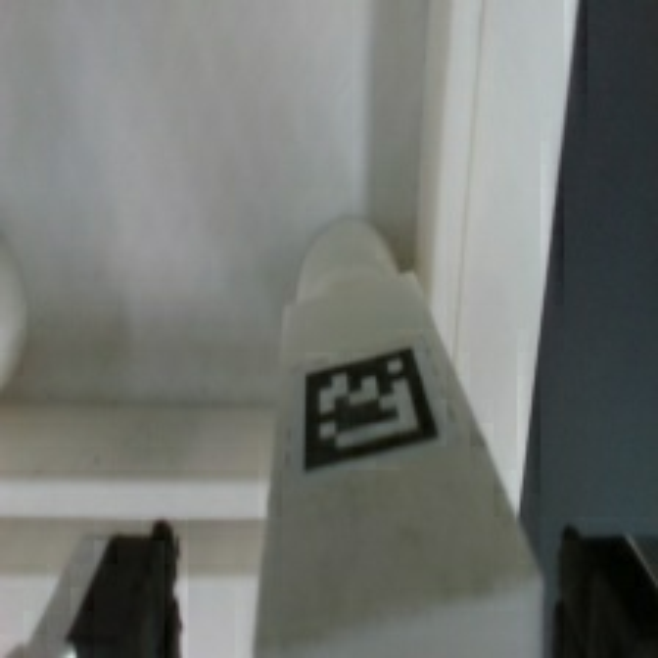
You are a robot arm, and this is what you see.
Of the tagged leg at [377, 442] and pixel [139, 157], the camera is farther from pixel [139, 157].
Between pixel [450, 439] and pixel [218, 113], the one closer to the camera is pixel [450, 439].
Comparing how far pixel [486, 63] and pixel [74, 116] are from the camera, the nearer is pixel [486, 63].
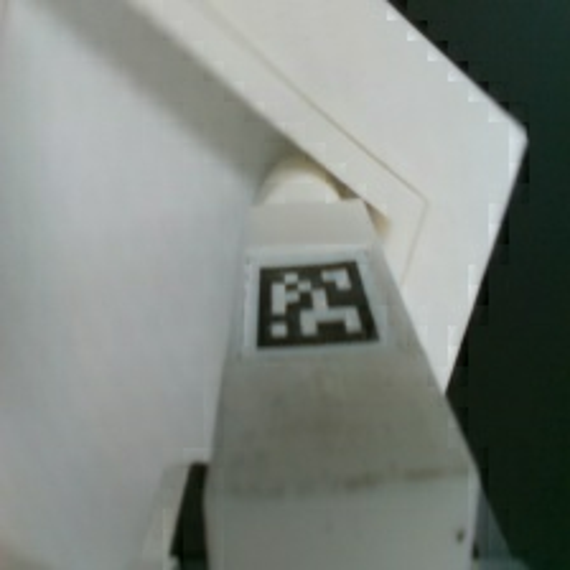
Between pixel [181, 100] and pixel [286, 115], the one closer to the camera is pixel [286, 115].
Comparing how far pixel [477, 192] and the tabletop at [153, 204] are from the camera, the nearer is pixel [477, 192].
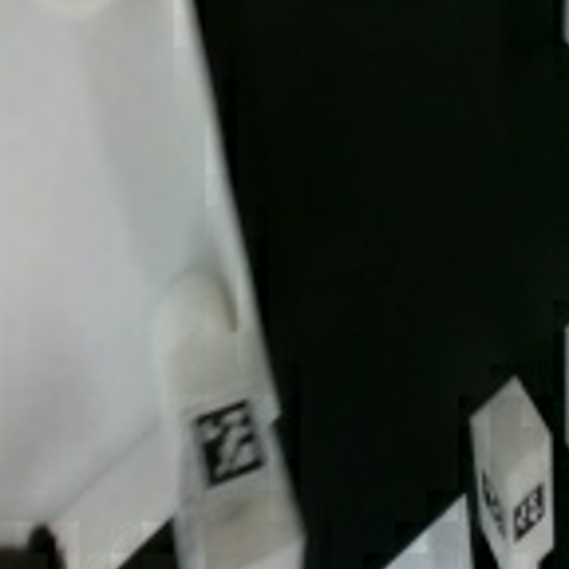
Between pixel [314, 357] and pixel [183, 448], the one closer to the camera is pixel [183, 448].
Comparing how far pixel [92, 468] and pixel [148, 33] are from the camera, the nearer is pixel [148, 33].
